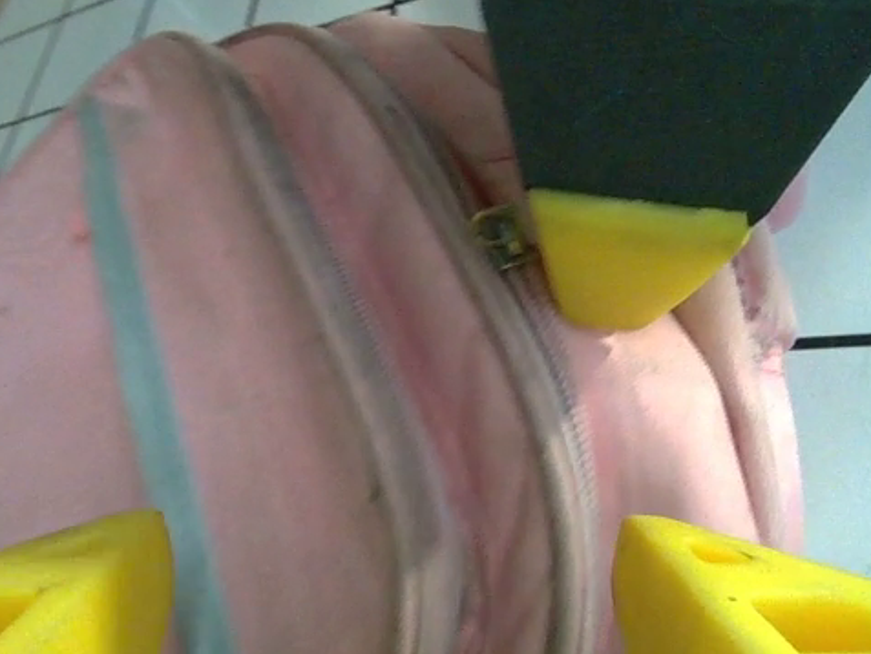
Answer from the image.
1. my fingertips and the bag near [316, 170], less than 240 millimetres apart?
Yes.
